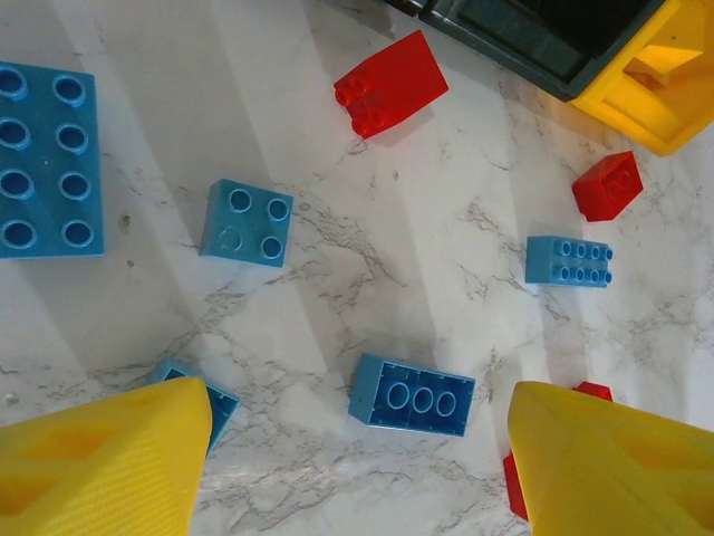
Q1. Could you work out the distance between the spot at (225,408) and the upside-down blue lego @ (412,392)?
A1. Approximately 0.093 metres.

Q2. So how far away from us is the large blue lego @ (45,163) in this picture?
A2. 0.142 metres or so.

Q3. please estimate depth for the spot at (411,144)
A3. I'd estimate 0.243 metres.

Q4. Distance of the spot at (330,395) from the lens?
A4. About 0.219 metres from the camera.

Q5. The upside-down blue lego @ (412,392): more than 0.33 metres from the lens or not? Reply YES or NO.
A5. NO

